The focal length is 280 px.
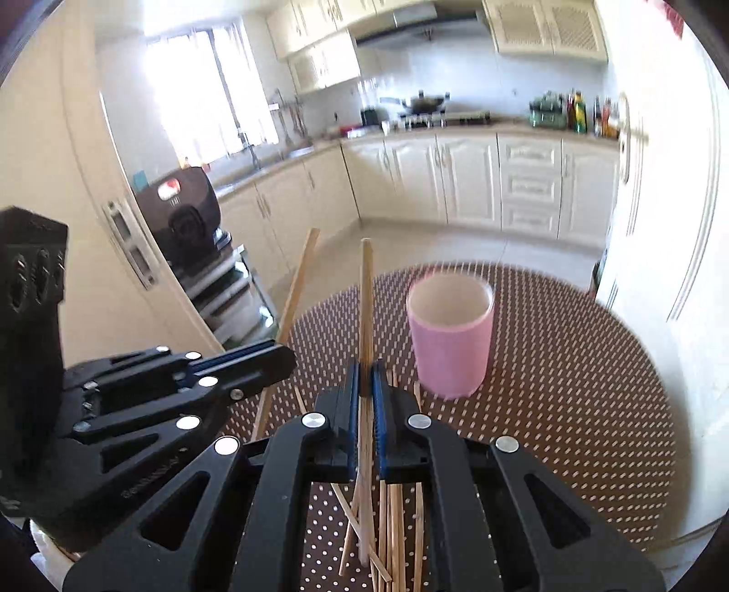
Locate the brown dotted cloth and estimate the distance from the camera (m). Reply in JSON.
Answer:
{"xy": [570, 387], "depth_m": 0.234}

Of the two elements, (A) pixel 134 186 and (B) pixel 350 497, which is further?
(A) pixel 134 186

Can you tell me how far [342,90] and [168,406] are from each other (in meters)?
2.842

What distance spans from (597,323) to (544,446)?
197mm

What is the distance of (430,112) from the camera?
1678 mm

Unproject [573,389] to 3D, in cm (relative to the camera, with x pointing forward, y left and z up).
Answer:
(23.0, -22.7, -9.9)

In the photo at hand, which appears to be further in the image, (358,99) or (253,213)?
(358,99)

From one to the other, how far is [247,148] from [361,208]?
108.4 centimetres

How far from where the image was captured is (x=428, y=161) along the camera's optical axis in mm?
1696

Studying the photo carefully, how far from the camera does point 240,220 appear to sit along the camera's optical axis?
4.803ft

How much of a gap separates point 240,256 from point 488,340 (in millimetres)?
853

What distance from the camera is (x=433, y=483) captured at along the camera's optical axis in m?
0.053

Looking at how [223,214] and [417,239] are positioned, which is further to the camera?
[417,239]

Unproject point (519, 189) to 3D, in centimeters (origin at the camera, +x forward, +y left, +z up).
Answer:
(144.7, -95.6, 66.7)

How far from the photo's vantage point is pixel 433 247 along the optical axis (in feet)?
5.979

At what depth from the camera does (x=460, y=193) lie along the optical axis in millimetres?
1719

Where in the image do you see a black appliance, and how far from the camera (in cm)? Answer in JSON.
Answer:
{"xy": [182, 219], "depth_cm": 68.5}

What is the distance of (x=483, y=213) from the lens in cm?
171.4

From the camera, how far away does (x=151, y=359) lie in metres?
0.113
